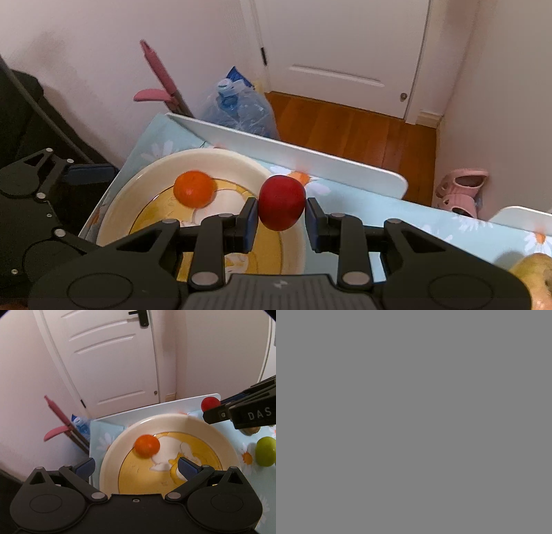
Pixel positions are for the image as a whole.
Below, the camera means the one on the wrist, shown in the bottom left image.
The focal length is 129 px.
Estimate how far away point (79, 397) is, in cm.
114.5
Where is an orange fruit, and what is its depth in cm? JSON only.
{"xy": [147, 445], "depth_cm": 18.5}
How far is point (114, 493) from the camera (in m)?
0.163
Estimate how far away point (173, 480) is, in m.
0.174
